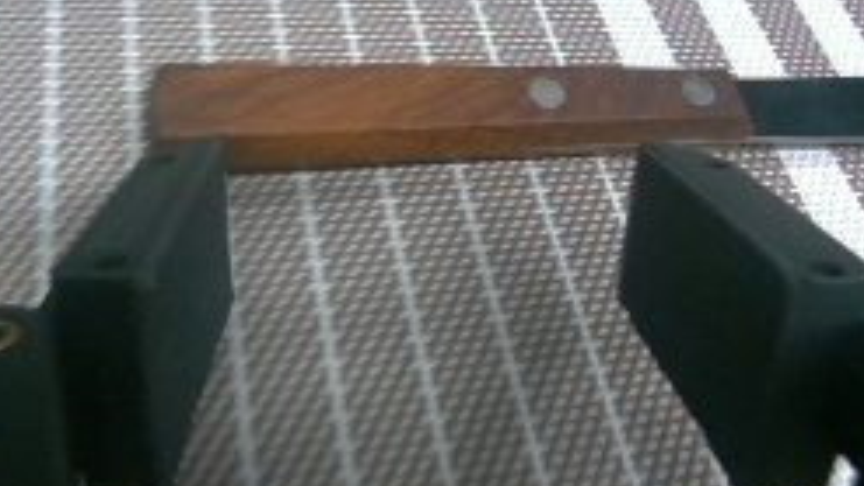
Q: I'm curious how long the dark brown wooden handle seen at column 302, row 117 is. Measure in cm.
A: That's around 9.6 cm.
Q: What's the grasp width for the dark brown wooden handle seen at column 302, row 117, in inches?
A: I'd put it at 0.6 in.
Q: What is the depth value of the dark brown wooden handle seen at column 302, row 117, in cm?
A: That's 11.4 cm.
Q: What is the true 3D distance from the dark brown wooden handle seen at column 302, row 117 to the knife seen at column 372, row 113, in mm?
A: Roughly 11 mm in a straight line.
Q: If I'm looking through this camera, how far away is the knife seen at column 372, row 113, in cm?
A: About 11.7 cm from the camera.
